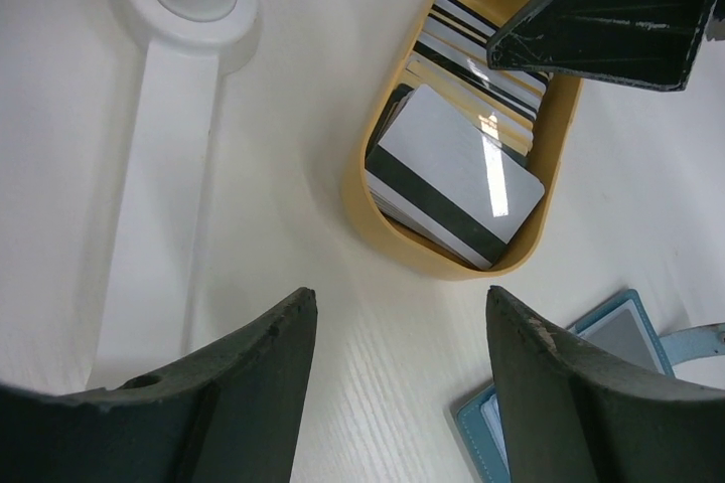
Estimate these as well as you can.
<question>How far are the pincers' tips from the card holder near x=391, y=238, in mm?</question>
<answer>Estimated at 52 mm.</answer>
